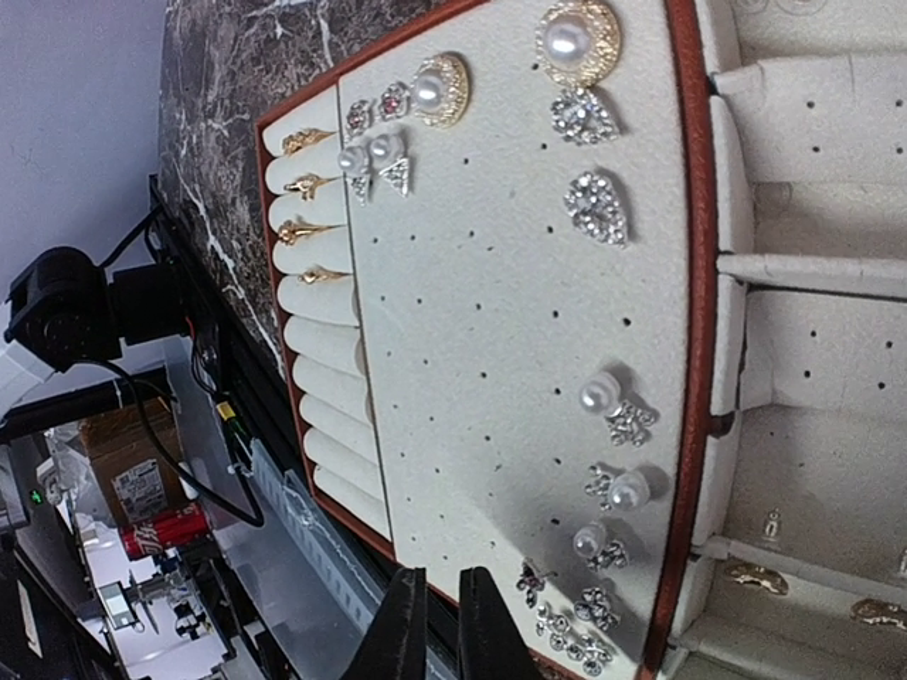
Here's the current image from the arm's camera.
How far would my fingertips travel in a straight line to get to the cream-lined tray at (482, 356)? Answer in m. Digits only. -> 0.050
